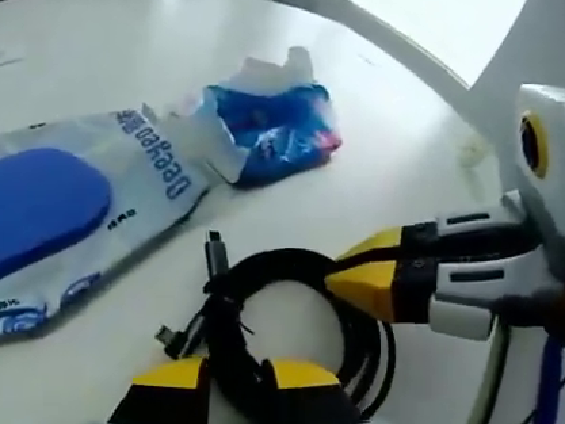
[request] Quick one: how much further out is the blue tissue pack at (275, 130) than the point at (427, 295) in millimeters? Answer in JSON.
[reply] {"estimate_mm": 99}
[request] Please estimate how far the blue tissue pack at (275, 130) lies from the point at (115, 260). Answer in millimeters. Answer in JSON.
[reply] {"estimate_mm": 146}
[request] From the viewpoint of this shot, is the point at (244, 245) under 97 mm away? Answer in JSON.
[reply] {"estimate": false}
[request] between the point at (140, 264) and the point at (431, 20) which is further from camera
Answer in JSON.
[reply] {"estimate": "point at (431, 20)"}
[request] What distance separates the point at (140, 264) from the point at (489, 309) in millimeters? Answer in JSON.
[reply] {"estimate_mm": 170}
[request] Tell me how far into the scene the point at (489, 309) sits, measured from the camera. Answer in millimeters. Answer in JSON.
[reply] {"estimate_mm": 92}
